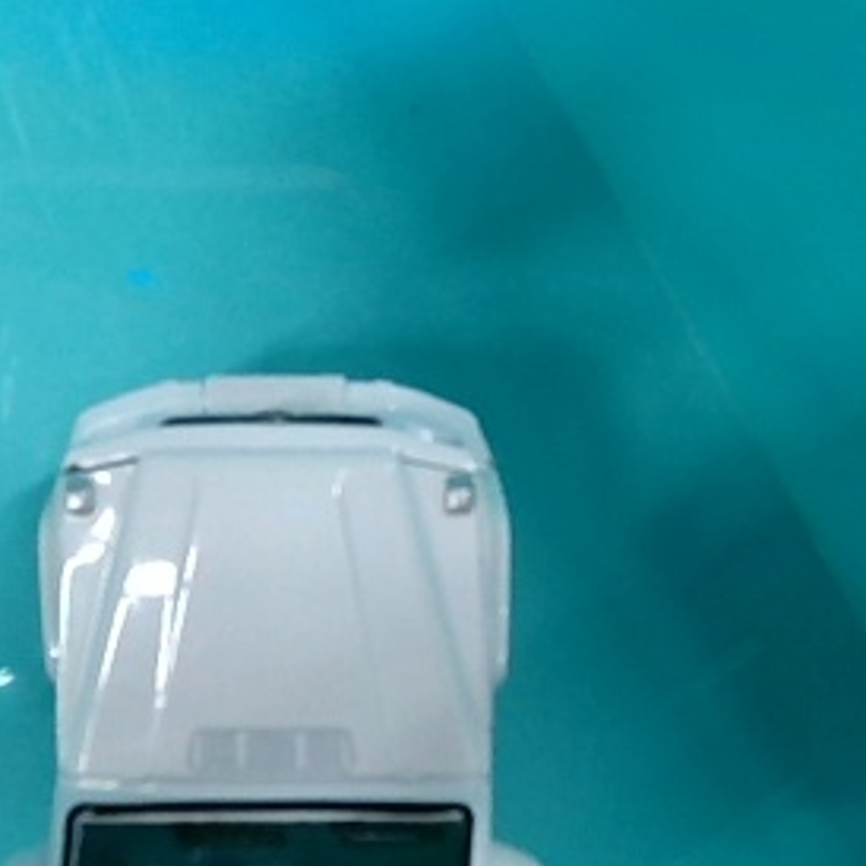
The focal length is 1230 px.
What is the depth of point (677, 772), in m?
0.198
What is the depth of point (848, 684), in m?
0.199
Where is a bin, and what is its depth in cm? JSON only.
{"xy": [845, 188], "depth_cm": 12.1}
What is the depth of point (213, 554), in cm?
13.3
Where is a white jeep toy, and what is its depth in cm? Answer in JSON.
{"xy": [276, 554], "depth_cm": 13.3}
